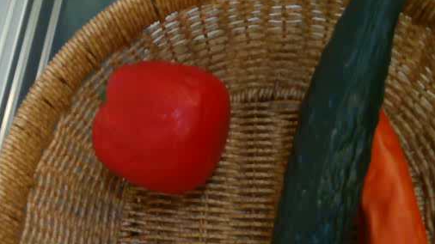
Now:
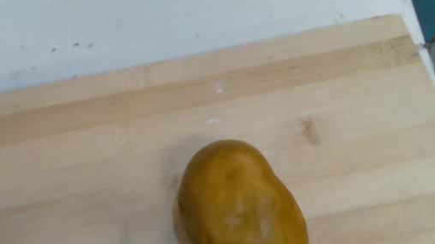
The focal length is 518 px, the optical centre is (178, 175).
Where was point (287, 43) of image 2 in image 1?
out of view
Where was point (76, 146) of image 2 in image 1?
out of view
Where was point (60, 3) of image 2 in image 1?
out of view
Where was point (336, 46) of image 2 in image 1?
out of view
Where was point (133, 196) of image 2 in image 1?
out of view
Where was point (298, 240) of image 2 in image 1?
out of view
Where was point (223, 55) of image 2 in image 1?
out of view
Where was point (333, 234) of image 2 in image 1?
out of view
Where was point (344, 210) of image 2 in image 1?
out of view
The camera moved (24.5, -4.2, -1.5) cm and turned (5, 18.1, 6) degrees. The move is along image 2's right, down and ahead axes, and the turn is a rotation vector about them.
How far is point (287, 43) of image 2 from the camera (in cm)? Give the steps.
Same point in image 1: out of view, so can't triangulate
Depth ~ 39.0 cm
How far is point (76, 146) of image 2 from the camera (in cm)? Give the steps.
Same point in image 1: out of view, so can't triangulate
Depth ~ 36.4 cm
